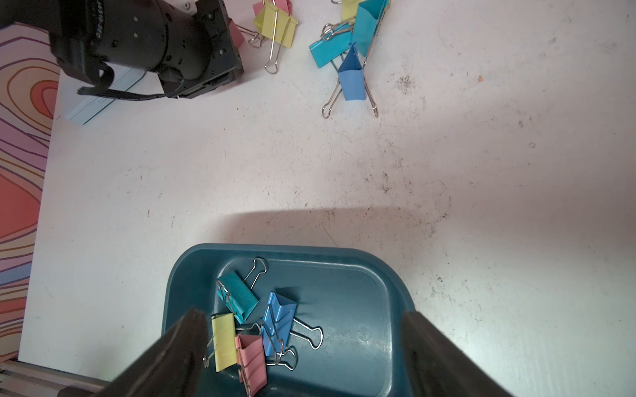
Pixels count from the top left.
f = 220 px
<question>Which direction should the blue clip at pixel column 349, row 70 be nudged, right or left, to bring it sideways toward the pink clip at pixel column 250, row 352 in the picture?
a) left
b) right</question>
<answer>a)</answer>
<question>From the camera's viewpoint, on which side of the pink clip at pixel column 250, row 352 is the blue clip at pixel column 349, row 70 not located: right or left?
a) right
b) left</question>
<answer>b)</answer>
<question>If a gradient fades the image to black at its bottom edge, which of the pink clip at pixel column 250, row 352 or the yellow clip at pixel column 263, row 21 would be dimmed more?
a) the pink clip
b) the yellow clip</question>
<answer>a)</answer>
